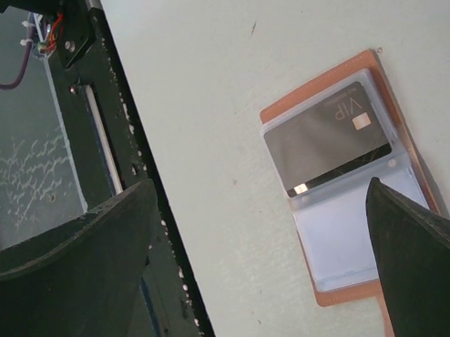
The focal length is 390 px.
[request] What's the along-axis gap between the gripper tips and the black rail at pixel column 102, row 109?
[reply] 9.7 in.
[request] sideways offset the black rail at pixel column 102, row 109 vs gripper
[reply] Left by 7.5 in.
